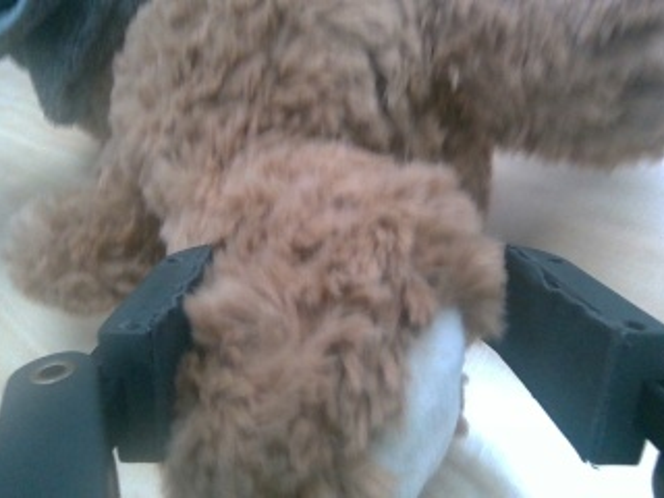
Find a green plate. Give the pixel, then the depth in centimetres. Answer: I can't spot any green plate.
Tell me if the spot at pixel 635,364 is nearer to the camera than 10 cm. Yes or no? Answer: Yes.
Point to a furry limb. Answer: 326,312
